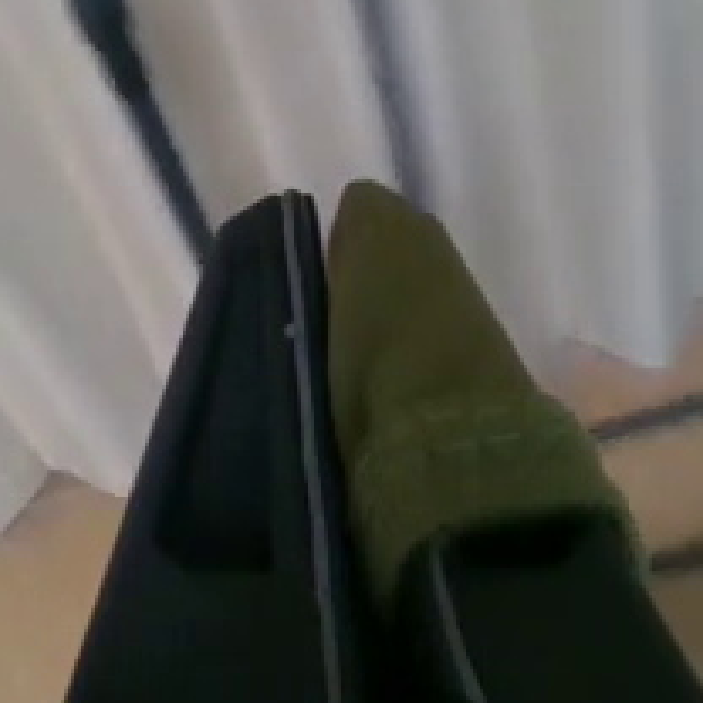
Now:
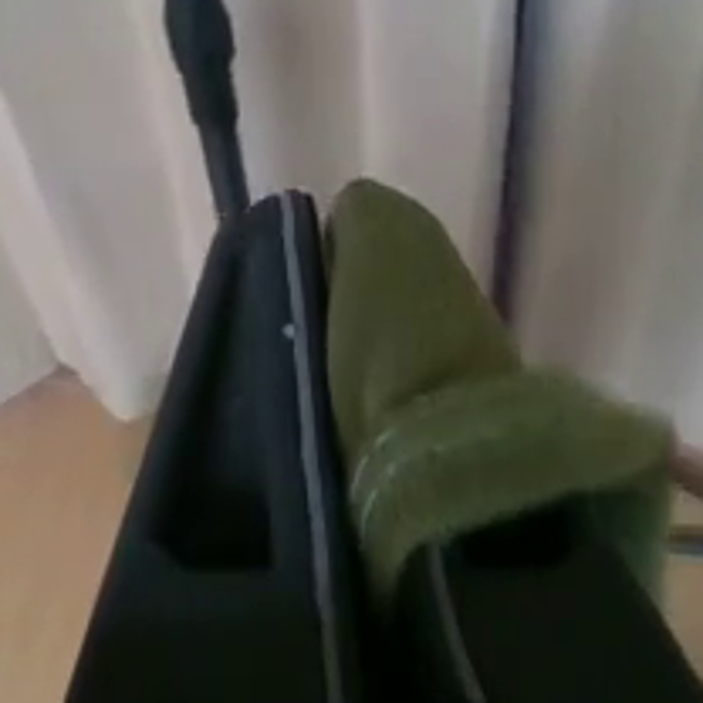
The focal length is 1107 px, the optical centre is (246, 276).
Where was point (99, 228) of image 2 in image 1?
[54, 308]
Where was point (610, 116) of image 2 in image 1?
[460, 37]
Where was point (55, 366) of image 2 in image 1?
[47, 474]
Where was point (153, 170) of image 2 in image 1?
[86, 237]
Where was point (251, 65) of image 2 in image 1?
hidden
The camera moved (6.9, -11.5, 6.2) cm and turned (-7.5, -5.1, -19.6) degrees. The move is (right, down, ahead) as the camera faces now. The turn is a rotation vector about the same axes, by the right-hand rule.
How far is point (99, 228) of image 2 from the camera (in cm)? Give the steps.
In image 1: (54, 308)
Lens distortion: small
Corrected for the turn = (54, 308) rotated by (7.5, 5.1, 19.6) degrees = (176, 116)
Parallax in y = 116 - 228 = -112 px
Pixels from centre = 116 - 276 = -160 px
Depth = (focal length * move down - pixels from centre * move ahead) / parallax = (1107 * (-11.5) - (-160) * 6.2) / (-112) = (-12730.5 - (-992)) / (-112) = -11738.5 / (-112) = 104.8 cm
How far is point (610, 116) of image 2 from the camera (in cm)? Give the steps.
In image 1: (460, 37)
Lens distortion: small
Corrected for the turn = (460, 37) rotated by (7.5, 5.1, 19.6) degrees = (670, -16)
Parallax in y = -16 - 116 = -132 px
Pixels from centre = -16 - 276 = -292 px
Depth = (focal length * move down - pixels from centre * move ahead) / parallax = (1107 * (-11.5) - (-292) * 6.2) / (-132) = (-12730.5 - (-1810.4)) / (-132) = -10920.1 / (-132) = 82.7 cm
